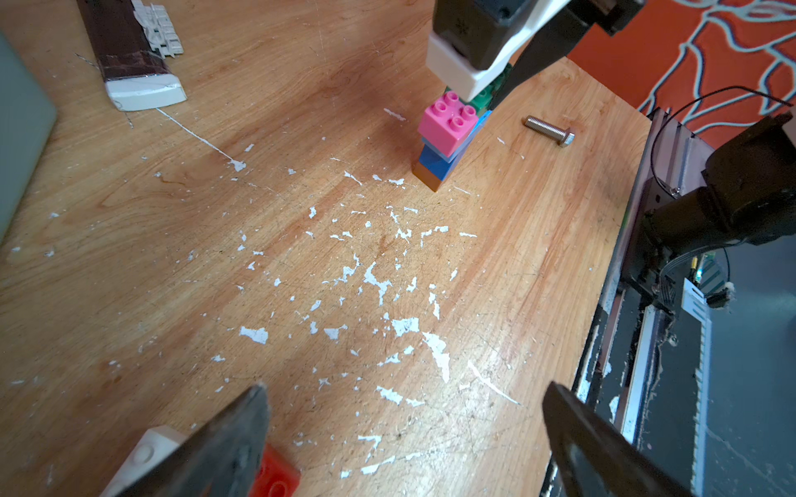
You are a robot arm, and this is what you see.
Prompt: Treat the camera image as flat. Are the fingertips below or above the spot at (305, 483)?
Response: Above.

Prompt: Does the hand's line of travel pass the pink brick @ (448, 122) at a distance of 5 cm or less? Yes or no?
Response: No.

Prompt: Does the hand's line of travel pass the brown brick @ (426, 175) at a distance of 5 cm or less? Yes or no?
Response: Yes.

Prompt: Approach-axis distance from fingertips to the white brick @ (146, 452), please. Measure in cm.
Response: 2.1 cm.

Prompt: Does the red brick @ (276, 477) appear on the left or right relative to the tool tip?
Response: Left.

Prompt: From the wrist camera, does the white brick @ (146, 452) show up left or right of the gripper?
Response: Left.

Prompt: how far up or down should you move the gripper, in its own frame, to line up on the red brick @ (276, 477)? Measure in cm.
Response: 9.2 cm down.

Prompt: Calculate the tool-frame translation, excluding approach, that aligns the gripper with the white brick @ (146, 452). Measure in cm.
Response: 13.4 cm left, 7.0 cm down.

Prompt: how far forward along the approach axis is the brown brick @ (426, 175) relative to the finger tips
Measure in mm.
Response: 220 mm.

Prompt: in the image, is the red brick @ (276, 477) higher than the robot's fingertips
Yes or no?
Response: No.

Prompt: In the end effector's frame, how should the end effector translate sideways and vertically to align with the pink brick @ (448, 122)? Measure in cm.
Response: 3.4 cm right, 6.7 cm up.

